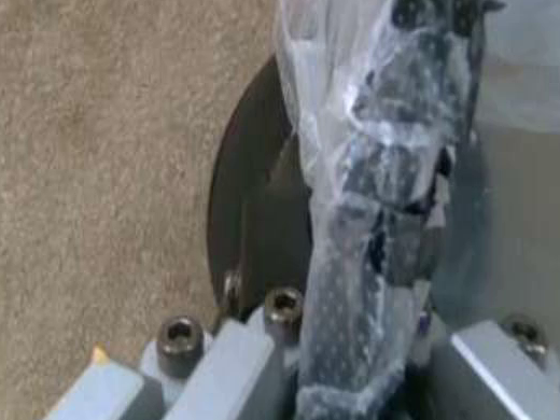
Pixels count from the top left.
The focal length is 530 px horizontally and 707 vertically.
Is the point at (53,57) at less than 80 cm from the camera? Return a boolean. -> True
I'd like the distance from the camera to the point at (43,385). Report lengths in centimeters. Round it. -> 33 cm
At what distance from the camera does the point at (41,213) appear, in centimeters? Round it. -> 33 cm
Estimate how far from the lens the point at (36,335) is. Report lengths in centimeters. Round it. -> 33 cm
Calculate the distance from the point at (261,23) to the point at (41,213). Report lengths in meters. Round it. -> 0.18 m
